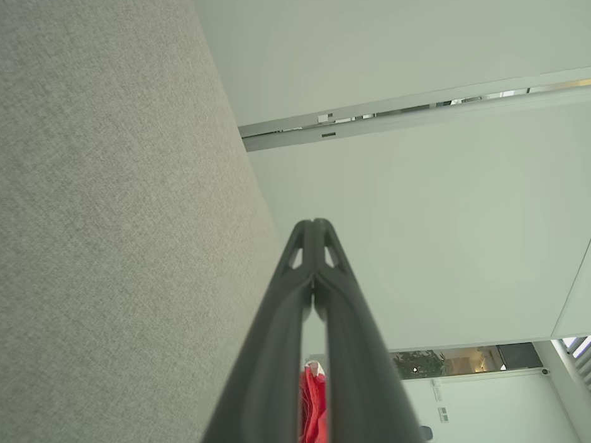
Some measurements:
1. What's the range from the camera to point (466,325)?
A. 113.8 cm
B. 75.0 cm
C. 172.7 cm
A
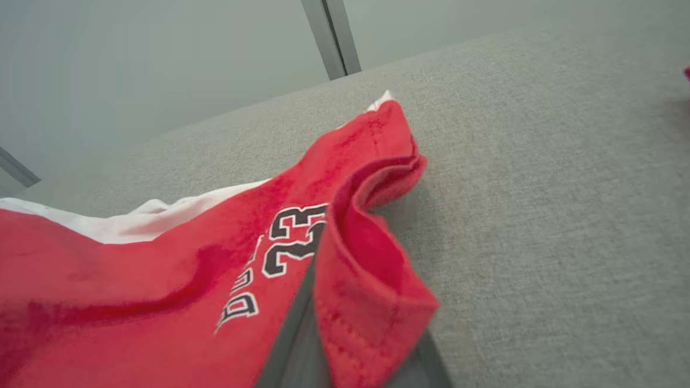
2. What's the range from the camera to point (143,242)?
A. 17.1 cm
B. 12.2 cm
A
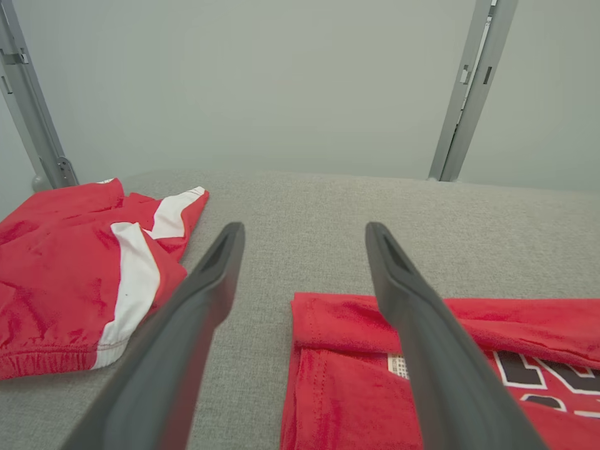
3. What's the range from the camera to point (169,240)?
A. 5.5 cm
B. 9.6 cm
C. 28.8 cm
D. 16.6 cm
C
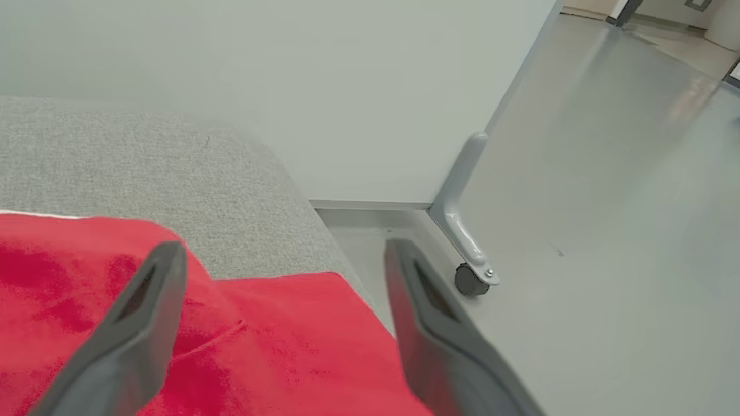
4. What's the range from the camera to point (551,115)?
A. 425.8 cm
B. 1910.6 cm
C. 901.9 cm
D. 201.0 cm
D
